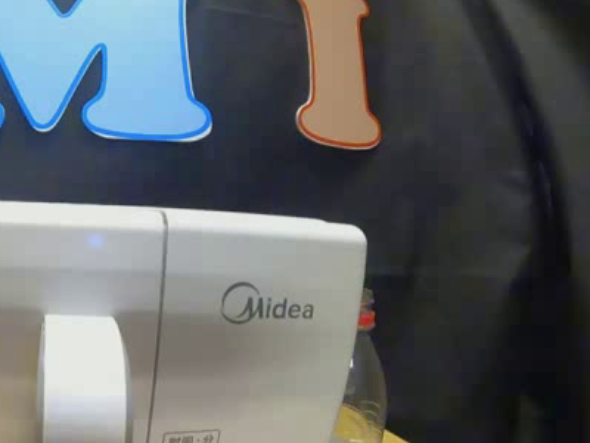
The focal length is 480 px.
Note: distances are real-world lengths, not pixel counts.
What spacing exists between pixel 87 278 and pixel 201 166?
1.428 feet

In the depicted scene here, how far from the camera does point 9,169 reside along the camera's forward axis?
0.43 meters

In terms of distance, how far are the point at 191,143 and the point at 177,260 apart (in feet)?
1.41

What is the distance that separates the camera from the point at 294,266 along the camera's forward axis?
0.476ft

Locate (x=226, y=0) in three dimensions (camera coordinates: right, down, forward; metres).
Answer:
(-0.056, -0.330, 0.578)

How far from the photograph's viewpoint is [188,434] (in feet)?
0.42

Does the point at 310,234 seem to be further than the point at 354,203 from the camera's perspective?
No

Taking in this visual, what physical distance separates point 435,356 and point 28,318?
67.6 centimetres

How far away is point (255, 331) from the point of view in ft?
0.45

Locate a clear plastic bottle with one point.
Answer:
(348, 437)

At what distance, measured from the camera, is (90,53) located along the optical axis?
18.95 inches

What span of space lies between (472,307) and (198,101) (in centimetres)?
51.1

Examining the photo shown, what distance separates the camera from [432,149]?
0.72 metres

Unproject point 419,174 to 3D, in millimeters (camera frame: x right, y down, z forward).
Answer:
(192, -80, 706)

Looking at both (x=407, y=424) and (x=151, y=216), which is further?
(x=407, y=424)

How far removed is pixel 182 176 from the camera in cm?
52.6

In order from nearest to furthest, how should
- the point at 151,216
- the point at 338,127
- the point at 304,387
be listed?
the point at 151,216
the point at 304,387
the point at 338,127

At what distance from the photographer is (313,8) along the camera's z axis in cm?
64.9
